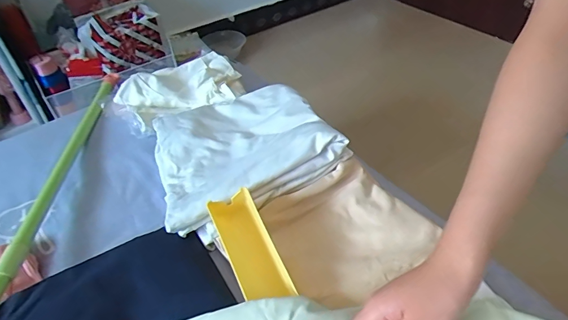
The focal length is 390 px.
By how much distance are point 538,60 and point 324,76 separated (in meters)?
1.598

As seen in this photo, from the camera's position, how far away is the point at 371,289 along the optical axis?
433mm

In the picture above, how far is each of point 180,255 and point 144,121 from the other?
0.270 m

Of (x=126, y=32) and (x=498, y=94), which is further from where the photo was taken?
(x=126, y=32)

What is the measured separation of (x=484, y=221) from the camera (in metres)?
0.301

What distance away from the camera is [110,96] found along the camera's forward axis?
744 millimetres

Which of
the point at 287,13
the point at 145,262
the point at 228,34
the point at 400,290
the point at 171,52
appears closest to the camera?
the point at 400,290

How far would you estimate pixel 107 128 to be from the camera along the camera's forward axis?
2.255ft

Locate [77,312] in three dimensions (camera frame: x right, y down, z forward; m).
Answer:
(-0.226, 0.167, 0.427)

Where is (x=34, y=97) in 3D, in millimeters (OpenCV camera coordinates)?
(-773, -193, 1214)

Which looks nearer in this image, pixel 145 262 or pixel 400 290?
pixel 400 290

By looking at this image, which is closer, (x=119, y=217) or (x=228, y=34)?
(x=119, y=217)

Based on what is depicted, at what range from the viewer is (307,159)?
0.546 meters

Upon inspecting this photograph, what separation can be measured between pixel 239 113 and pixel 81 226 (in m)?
0.290

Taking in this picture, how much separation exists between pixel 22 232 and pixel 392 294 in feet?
1.441

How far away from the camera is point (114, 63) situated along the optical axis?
1.281 meters

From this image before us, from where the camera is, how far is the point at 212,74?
0.750 metres

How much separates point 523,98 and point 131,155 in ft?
1.870

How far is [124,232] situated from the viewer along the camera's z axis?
0.555m

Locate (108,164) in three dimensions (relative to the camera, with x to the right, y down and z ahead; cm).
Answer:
(-28.7, 0.8, 63.9)

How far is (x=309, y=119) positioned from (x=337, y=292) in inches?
10.92

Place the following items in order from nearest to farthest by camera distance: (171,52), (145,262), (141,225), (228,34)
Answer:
(145,262), (141,225), (171,52), (228,34)

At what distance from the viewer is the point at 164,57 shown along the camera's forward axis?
1.421 meters
